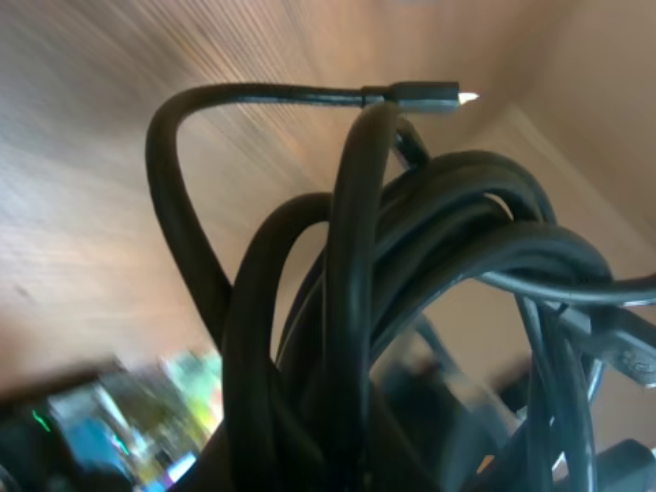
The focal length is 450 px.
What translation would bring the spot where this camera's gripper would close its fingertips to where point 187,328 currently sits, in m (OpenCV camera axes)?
(-0.170, 0.069, 0.450)

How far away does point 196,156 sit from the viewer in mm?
263

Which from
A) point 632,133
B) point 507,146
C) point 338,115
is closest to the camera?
point 338,115

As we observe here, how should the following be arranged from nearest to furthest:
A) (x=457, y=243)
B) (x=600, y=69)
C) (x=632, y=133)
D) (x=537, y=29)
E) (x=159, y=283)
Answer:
(x=457, y=243) → (x=159, y=283) → (x=537, y=29) → (x=600, y=69) → (x=632, y=133)

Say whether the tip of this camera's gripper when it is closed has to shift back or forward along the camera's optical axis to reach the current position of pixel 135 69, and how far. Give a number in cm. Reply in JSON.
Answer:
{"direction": "forward", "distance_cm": 8.9}

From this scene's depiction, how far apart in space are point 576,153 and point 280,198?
643 mm

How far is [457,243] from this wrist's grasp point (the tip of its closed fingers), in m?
0.049

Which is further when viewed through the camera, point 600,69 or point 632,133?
point 632,133

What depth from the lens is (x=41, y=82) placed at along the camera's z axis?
160 mm

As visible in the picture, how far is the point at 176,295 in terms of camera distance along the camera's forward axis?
0.427m

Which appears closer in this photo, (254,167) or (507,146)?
(254,167)

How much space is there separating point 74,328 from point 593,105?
2.401 ft

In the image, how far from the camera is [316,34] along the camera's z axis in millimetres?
246

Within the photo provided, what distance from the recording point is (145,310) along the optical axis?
1.336 feet

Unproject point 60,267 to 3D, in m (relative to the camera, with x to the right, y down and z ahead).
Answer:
(-0.163, 0.013, 0.262)

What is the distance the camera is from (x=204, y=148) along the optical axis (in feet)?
0.863

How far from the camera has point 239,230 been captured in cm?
40.1

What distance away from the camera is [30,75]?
0.155m

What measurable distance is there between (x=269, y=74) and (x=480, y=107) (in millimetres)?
428

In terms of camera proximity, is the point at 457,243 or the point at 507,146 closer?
the point at 457,243

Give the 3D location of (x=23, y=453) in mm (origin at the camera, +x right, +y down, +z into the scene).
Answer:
(-268, 182, 375)

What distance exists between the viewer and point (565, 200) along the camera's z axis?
2.815 feet

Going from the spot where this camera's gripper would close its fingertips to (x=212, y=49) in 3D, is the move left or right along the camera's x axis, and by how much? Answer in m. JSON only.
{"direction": "left", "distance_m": 0.049}

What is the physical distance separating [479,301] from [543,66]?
0.408 m

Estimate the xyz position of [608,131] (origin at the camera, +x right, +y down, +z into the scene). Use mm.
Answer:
(427, -174, 687)

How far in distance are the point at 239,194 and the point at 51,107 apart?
0.177 metres
